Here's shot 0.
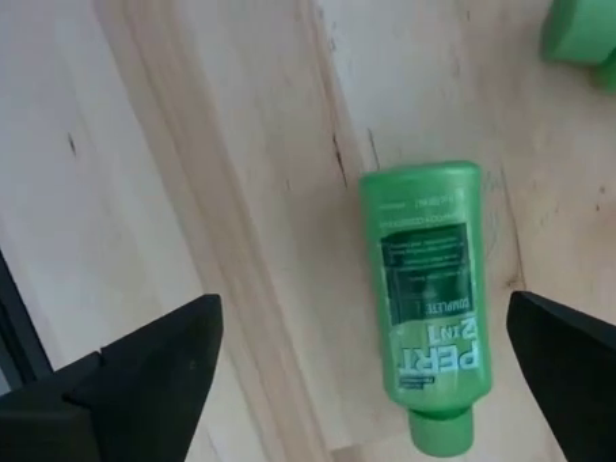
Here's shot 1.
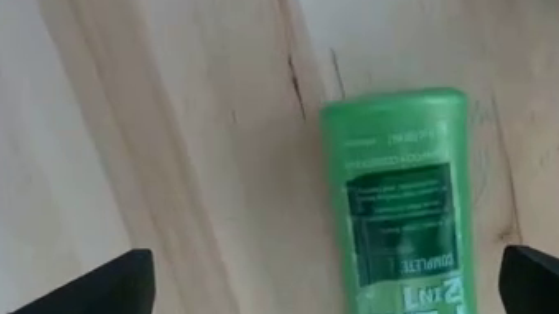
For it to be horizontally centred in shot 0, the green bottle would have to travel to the left.
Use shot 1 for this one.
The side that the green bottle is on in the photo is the right.
